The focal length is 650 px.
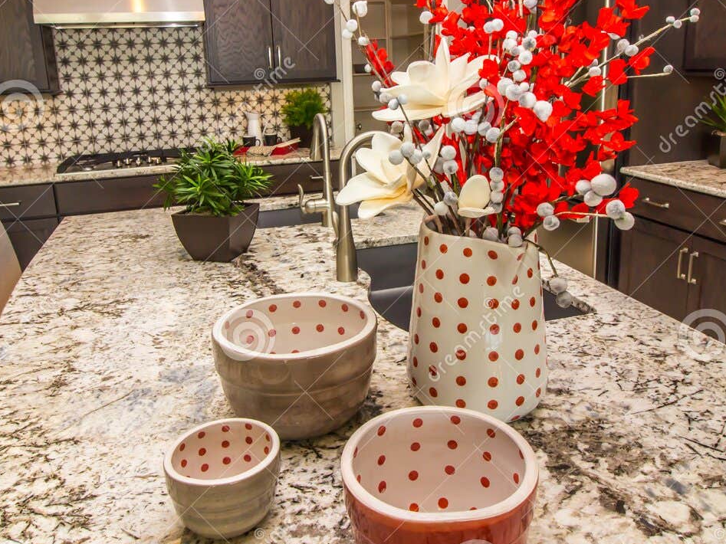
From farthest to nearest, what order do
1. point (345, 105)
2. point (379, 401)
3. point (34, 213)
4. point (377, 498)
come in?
1. point (345, 105)
2. point (34, 213)
3. point (379, 401)
4. point (377, 498)

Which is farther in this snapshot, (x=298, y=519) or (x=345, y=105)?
(x=345, y=105)

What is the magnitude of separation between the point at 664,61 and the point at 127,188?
108 inches

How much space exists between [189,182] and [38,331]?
1.78ft

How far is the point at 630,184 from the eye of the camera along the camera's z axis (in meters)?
3.01

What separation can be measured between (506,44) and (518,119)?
0.35ft

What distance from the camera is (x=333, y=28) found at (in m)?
3.88

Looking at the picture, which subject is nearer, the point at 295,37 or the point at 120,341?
the point at 120,341

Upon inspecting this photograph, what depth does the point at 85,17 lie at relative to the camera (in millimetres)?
3359

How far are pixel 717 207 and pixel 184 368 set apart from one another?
2.27 meters

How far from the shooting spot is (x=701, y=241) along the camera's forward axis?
268cm

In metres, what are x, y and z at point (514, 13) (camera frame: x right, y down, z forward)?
(0.18, -0.31, 0.76)

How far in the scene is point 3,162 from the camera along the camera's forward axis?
12.7 ft

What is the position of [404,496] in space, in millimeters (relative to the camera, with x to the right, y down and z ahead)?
(46, 251, 739)

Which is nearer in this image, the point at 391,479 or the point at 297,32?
the point at 391,479

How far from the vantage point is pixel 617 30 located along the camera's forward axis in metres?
0.72

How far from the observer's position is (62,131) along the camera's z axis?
12.9 ft

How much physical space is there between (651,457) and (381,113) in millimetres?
564

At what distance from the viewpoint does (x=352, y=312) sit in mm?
1010

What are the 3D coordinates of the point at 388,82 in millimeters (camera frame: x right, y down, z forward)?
(37, -280, 939)

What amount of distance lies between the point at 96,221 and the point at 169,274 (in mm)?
906

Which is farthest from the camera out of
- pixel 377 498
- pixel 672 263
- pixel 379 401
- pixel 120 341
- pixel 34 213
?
pixel 34 213

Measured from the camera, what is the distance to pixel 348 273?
1.54 meters
